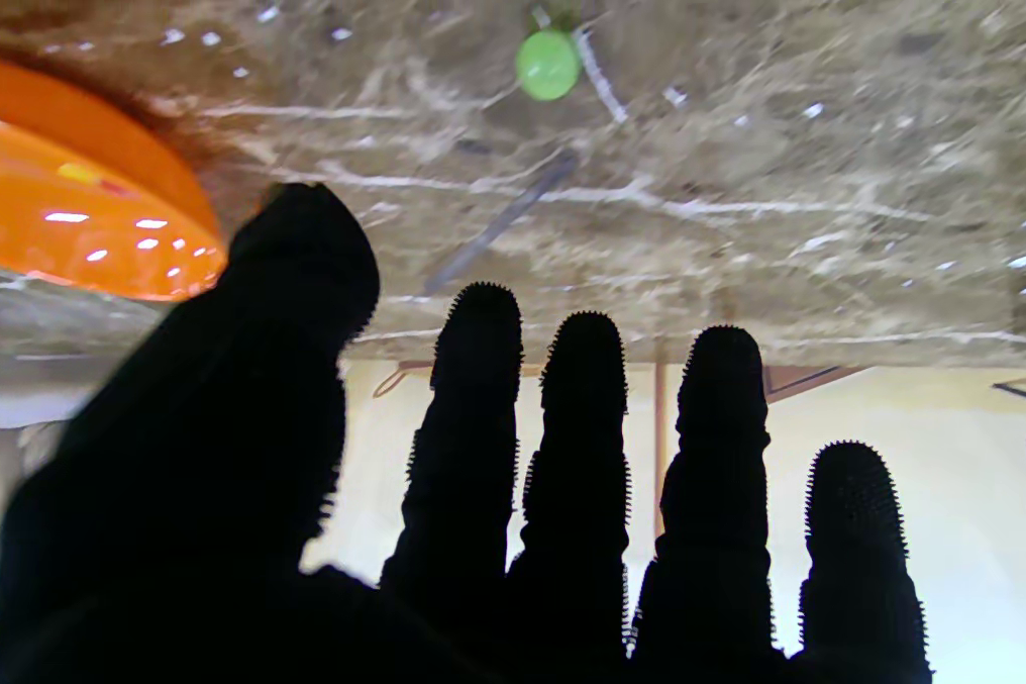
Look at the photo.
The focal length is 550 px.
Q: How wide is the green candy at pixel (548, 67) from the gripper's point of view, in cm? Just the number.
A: 2.0
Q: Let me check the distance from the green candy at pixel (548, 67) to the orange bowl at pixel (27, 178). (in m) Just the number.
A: 0.237
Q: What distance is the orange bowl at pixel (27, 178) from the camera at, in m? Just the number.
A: 0.239
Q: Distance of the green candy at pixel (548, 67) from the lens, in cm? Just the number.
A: 17.1
